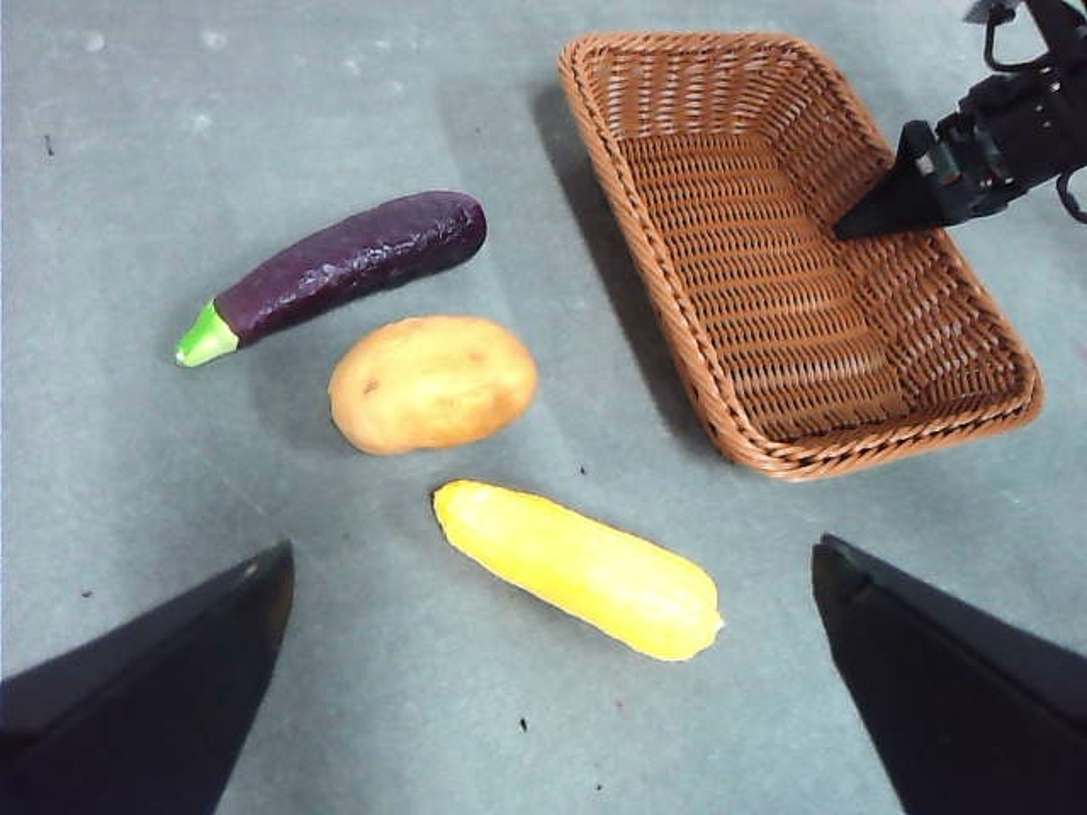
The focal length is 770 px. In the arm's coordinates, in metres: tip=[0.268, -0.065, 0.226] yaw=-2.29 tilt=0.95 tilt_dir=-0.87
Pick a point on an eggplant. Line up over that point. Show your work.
Eggplant: at (337, 262)
Where the gripper would land: (442, 766)
Error right in the image ≈ -0.073 m
Error up in the image ≈ 0.219 m
Image right, in the arm's axes = (cos(yaw), sin(yaw)) = (cos(-2.29), sin(-2.29)) = (-0.659, -0.752)
Image up, in the arm's axes = (-sin(yaw), cos(yaw)) = (0.752, -0.659)
Move = error right × image right + error up × image up = -0.073 × (-0.659, -0.752) + 0.219 × (0.752, -0.659) = (0.213, -0.089) m
Target = tip + move = (0.268, -0.065) + (0.213, -0.089) = (0.481, -0.154) m
Distance to move = √(0.213² + (-0.089)²) = 0.231 m
Lined up before the move (within 0.02 m)? 0.231 ≥ 0.02, so no
